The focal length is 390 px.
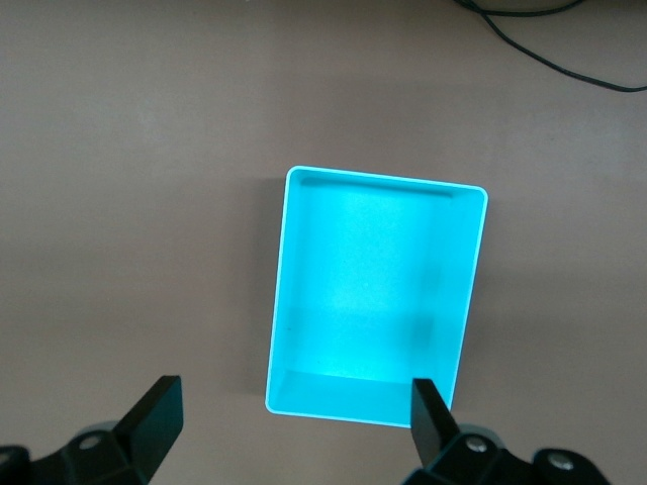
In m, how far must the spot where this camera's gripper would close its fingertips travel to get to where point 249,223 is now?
0.438

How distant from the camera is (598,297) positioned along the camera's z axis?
23.17 inches

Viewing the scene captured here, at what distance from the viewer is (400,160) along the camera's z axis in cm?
56.5

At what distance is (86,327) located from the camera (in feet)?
1.986

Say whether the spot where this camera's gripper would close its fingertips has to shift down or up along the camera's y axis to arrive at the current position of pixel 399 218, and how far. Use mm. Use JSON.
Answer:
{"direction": "up", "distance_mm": 97}

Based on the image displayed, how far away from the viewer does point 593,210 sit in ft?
1.873

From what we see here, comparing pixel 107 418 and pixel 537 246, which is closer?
pixel 537 246

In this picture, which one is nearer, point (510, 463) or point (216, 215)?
point (510, 463)

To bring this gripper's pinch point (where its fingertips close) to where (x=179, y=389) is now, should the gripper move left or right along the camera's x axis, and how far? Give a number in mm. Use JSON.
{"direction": "left", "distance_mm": 45}

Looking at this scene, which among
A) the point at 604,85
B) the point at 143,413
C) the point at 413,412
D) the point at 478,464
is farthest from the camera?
the point at 604,85

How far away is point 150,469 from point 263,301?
0.475m

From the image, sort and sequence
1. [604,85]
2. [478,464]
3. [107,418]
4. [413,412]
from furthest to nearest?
[107,418] → [604,85] → [413,412] → [478,464]

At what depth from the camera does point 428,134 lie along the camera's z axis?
1.835 feet

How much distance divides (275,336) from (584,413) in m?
0.508

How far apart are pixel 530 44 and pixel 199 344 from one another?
65.1cm

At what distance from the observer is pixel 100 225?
58.3cm

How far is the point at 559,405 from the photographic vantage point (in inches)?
24.12

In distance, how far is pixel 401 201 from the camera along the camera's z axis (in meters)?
0.571

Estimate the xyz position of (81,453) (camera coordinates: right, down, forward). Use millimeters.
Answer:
(-63, 54, 101)

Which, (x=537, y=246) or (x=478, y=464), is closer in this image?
(x=478, y=464)

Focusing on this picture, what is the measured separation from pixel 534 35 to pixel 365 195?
0.321 metres

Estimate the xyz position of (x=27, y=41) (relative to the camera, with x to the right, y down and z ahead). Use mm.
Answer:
(-421, -286, 549)

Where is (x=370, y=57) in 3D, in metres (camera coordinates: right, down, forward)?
(0.062, -0.262, 0.546)

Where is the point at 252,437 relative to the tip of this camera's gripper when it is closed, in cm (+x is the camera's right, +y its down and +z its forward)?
(-10.8, 25.1, 46.3)

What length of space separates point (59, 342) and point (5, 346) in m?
0.086

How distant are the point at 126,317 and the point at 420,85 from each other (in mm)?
559

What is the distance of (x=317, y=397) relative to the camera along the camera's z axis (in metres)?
0.544
